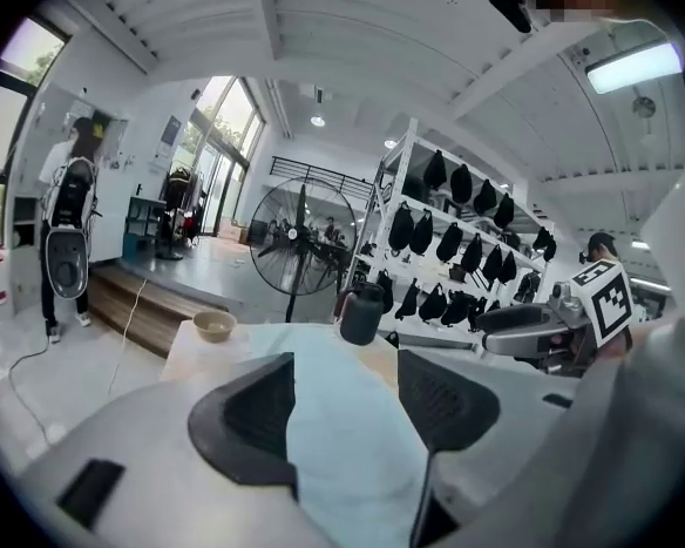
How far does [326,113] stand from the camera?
447.6 cm

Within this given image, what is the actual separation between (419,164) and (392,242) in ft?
2.336

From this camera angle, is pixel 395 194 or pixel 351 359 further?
pixel 395 194

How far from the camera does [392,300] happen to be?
1041mm

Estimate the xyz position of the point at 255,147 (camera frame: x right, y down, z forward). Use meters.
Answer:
(-3.157, -4.491, 5.139)

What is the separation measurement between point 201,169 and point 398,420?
17.399ft

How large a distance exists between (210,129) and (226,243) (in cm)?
290.6

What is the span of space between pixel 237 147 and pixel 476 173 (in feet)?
20.032

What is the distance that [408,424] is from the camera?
12.30 inches

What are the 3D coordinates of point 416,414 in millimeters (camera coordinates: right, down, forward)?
(35, 68, 69)

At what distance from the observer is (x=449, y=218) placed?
1030 mm

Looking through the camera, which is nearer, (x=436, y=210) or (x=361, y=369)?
(x=361, y=369)

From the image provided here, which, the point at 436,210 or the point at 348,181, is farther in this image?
the point at 348,181

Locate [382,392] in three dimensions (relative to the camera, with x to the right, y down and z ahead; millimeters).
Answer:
(102, 307, 406)

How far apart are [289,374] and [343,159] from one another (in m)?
7.642

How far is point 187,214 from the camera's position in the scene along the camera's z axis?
2.812 meters

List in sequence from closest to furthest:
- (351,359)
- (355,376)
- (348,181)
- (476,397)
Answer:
1. (476,397)
2. (355,376)
3. (351,359)
4. (348,181)

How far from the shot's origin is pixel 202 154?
119.10 inches

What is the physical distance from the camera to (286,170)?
6227 mm

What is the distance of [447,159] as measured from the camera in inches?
37.56

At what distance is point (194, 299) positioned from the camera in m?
1.496

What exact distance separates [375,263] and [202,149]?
4.708m

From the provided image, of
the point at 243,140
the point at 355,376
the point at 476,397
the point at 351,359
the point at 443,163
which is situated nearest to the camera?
the point at 476,397
